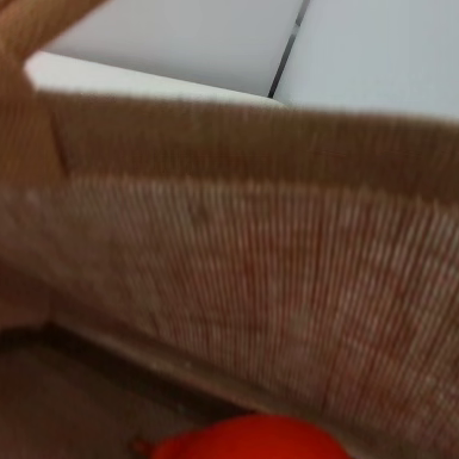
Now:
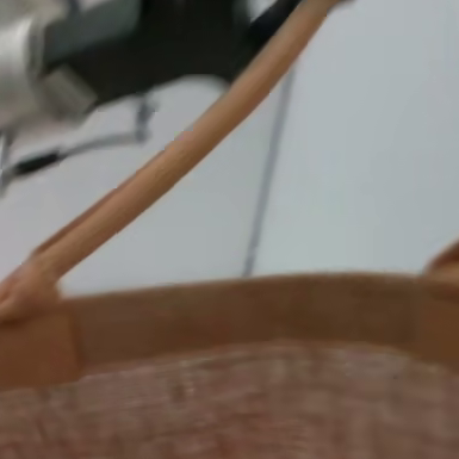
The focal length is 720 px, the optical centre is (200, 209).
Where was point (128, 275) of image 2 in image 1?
[147, 35]
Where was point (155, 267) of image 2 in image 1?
[180, 30]
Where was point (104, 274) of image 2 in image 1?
[120, 30]
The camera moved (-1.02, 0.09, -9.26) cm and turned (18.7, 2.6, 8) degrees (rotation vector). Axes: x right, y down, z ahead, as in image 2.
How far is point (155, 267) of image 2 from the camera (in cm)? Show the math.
In image 1: (180, 30)
Lens distortion: small
Without the rotation = (180, 30) rotated by (-18.7, -2.6, -8) degrees = (140, 274)
Parallax in x = 140 − 155 = -15 px
Pixels from centre = 140 − 200 = -60 px
Depth = (focal length × move right − pixels from centre × move ahead) / parallax = (720 × (-1.02) − (-60) × (-9.26)) / (-15) = (-734.4 − 555.6) / (-15) = -1290 / (-15) = 86.0 cm
